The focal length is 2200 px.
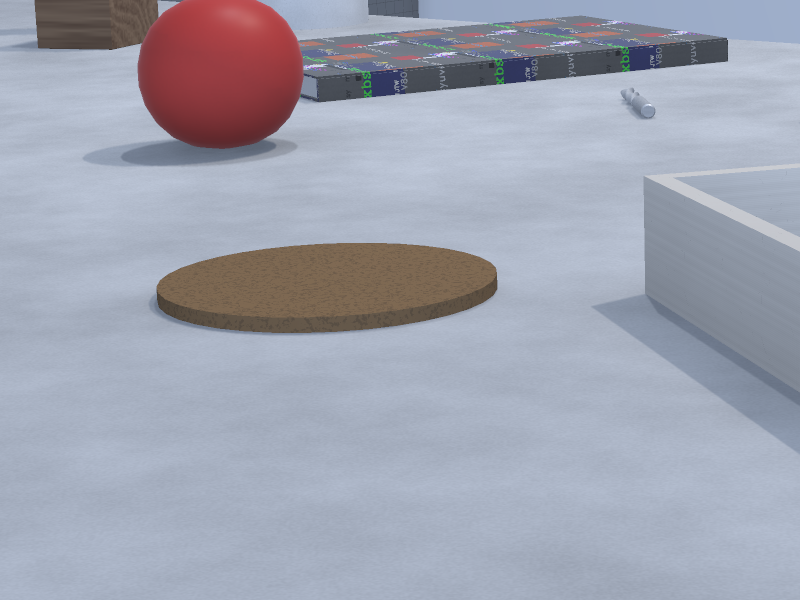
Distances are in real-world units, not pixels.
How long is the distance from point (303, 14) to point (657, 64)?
0.297 m

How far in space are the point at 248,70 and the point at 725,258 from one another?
33.4 cm

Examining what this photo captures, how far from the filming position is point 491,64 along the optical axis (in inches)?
39.04

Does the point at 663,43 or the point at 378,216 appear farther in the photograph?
the point at 663,43

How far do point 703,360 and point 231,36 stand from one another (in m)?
0.350

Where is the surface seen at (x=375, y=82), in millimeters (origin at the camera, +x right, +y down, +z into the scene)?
(-11, -96, 970)

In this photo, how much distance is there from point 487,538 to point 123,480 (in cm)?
8.3

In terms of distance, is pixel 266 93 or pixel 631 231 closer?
pixel 631 231

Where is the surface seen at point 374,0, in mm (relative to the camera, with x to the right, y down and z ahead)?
(-66, -780, 5717)

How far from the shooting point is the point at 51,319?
0.575 m

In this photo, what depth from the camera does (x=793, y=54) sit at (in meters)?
1.059

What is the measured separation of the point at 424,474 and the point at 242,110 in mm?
404

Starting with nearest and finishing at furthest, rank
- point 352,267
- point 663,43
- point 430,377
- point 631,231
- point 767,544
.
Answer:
point 767,544, point 430,377, point 352,267, point 631,231, point 663,43

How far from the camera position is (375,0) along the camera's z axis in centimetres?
572.0

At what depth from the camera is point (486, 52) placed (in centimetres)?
102.2

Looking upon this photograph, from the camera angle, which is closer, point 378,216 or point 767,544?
point 767,544

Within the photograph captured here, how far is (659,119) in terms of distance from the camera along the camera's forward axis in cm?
87.3

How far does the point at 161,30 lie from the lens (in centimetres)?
82.2

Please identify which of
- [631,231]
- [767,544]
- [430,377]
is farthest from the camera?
[631,231]

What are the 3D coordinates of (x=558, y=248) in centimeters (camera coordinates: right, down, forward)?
(4.6, -1.5, 63.7)

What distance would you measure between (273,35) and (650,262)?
0.289m

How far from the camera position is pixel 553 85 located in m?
0.985

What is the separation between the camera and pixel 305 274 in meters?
0.598
